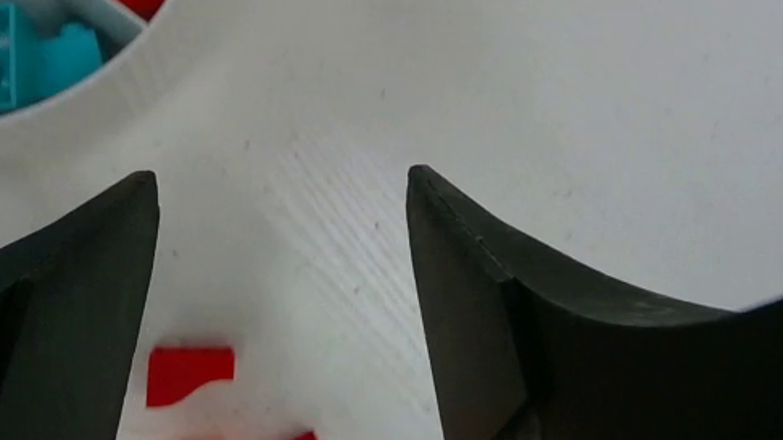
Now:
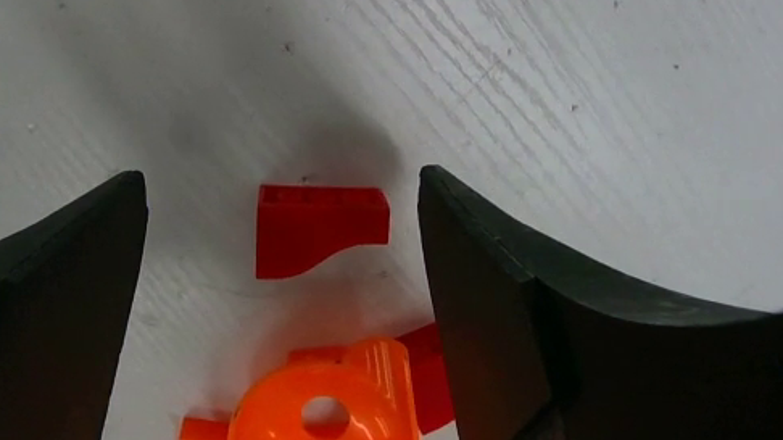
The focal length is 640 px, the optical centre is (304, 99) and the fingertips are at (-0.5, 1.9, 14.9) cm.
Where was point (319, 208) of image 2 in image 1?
[189, 356]
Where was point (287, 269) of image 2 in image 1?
[168, 400]
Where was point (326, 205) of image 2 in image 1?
[194, 353]
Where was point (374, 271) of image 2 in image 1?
[229, 410]
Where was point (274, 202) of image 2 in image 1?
[160, 353]
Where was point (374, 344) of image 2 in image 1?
out of view
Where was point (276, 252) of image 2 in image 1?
[160, 387]
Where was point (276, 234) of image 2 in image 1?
[160, 374]
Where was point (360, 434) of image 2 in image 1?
out of view
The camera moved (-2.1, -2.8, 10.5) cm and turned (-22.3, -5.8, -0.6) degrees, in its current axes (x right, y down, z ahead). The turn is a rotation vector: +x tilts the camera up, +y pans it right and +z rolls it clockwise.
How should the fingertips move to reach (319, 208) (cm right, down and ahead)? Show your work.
Same point in image 1: (189, 356)
Lens distortion: small
With the camera's turn undone = (189, 356) rotated by (22.3, 5.8, 0.6) degrees = (260, 92)
Parallax in y = 92 - 208 = -116 px
Pixels from centre = 92 - 99 = -7 px
Depth = (focal length * move down - pixels from centre * move ahead) / parallax = (640 * (-2.8) - (-7) * 10.5) / (-116) = (-1792 - (-73.5)) / (-116) = -1718.5 / (-116) = 14.8 cm
Right of the camera = (x - centre x) * depth / focal length = (319 - 304) * 14.8 / 640 = 0.3 cm
Down from the camera = (y - centre y) * depth / focal length = (208 - 99) * 14.8 / 640 = 2.5 cm
Offset = (right, down, depth) - fingertips = (0.3, 2.5, 14.8) - (-0.5, 1.9, 14.9) = (0.8, 0.6, -0.1) cm
Between the fingers? yes
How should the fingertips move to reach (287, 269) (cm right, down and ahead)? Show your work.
Same point in image 1: (168, 400)
Lens distortion: small
With the camera's turn undone = (168, 400) rotated by (22.3, 5.8, 0.6) degrees = (243, 128)
Parallax in y = 128 - 269 = -141 px
Pixels from centre = 128 - 99 = 29 px
Depth = (focal length * move down - pixels from centre * move ahead) / parallax = (640 * (-2.8) - 29 * 10.5) / (-141) = (-1792 - 304.5) / (-141) = -2096.5 / (-141) = 14.9 cm
Right of the camera = (x - centre x) * depth / focal length = (287 - 304) * 14.9 / 640 = -0.4 cm
Down from the camera = (y - centre y) * depth / focal length = (269 - 99) * 14.9 / 640 = 4.0 cm
Offset = (right, down, depth) - fingertips = (-0.4, 4.0, 14.9) - (-0.5, 1.9, 14.9) = (0.1, 2.1, 0.0) cm
Between the fingers? maybe
